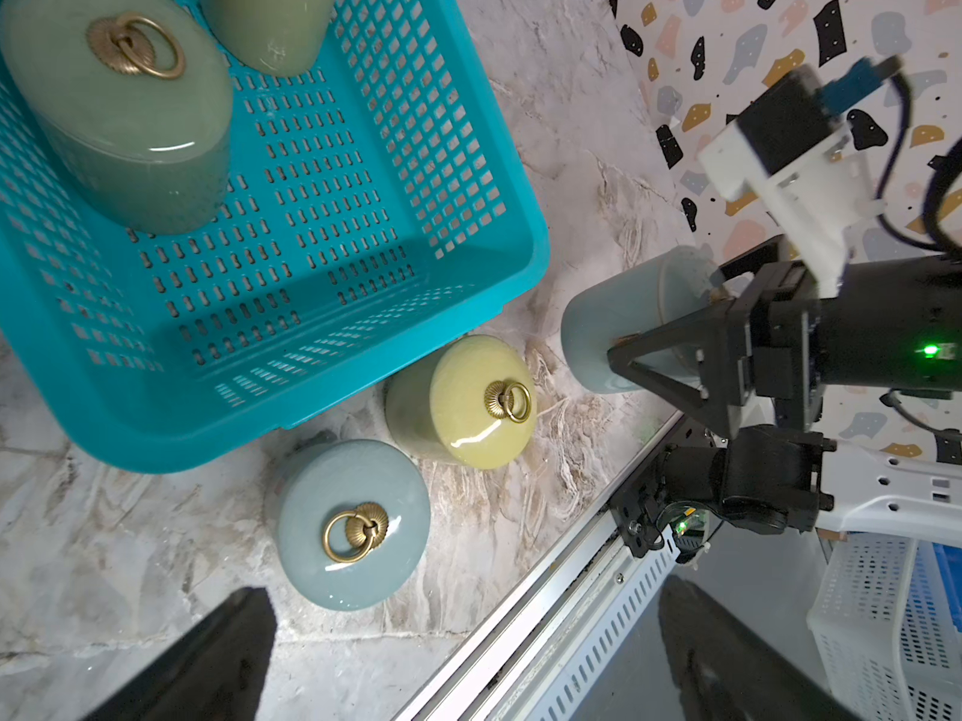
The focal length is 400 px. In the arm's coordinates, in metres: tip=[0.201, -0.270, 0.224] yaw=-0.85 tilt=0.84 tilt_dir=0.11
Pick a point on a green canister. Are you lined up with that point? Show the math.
Green canister: pixel (119, 73)
Where the gripper would land, going straight down: (335, 527)
Offset right in the picture ~ -0.099 m
Offset up in the picture ~ 0.179 m
Picture right, in the arm's axes = (cos(yaw), sin(yaw)) = (cos(-0.85), sin(-0.85)) = (0.660, -0.751)
Picture up, in the arm's axes = (-sin(yaw), cos(yaw)) = (0.751, 0.660)
Move = offset right * picture right + offset up * picture up = -0.099 * (0.660, -0.751) + 0.179 * (0.751, 0.660) = (0.069, 0.192) m
Goal = tip + move = (0.201, -0.270) + (0.069, 0.192) = (0.270, -0.078) m
Distance to move = sqrt(0.069**2 + 0.192**2) = 0.204 m
Lined up (within 0.02 m)? 0.204 >= 0.02, so no
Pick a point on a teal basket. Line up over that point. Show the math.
Teal basket: pixel (375, 238)
Where the gripper would land, going straight down: (335, 527)
Offset right in the picture ~ 0.042 m
Offset up in the picture ~ 0.188 m
Picture right, in the arm's axes = (cos(yaw), sin(yaw)) = (cos(-0.85), sin(-0.85)) = (0.660, -0.751)
Picture up, in the arm's axes = (-sin(yaw), cos(yaw)) = (0.751, 0.660)
Move = offset right * picture right + offset up * picture up = 0.042 * (0.660, -0.751) + 0.188 * (0.751, 0.660) = (0.169, 0.093) m
Goal = tip + move = (0.201, -0.270) + (0.169, 0.093) = (0.370, -0.177) m
Distance to move = sqrt(0.169**2 + 0.093**2) = 0.193 m
Lined up to begin with (within 0.02 m)? 0.193 >= 0.02, so no
